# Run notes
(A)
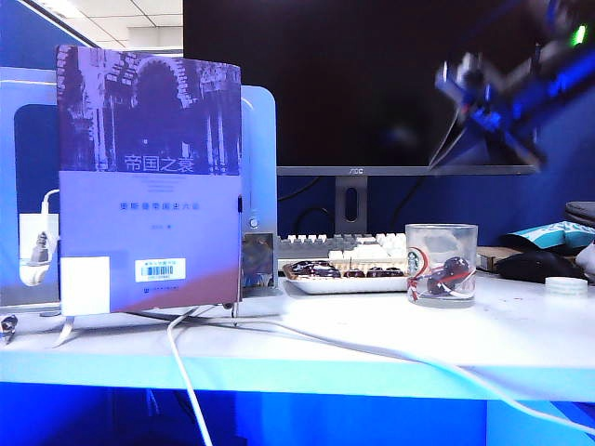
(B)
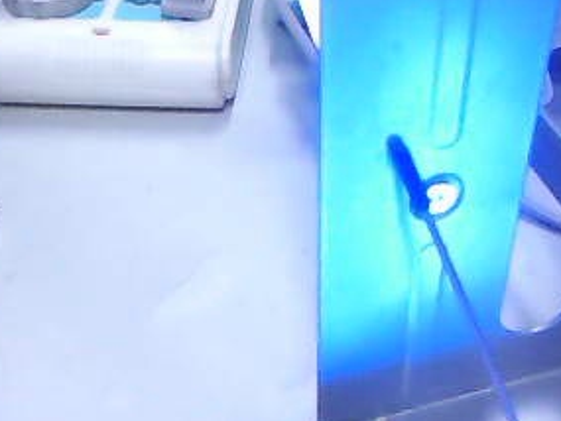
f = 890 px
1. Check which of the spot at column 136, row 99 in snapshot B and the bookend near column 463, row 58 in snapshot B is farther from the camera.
the spot at column 136, row 99 in snapshot B
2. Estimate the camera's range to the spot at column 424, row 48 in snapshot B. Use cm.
15.1 cm
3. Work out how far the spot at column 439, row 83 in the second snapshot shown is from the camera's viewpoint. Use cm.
15.6 cm
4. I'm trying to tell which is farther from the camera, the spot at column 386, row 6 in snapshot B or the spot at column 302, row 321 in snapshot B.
the spot at column 302, row 321 in snapshot B
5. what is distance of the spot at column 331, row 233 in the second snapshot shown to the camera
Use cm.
17.4 cm
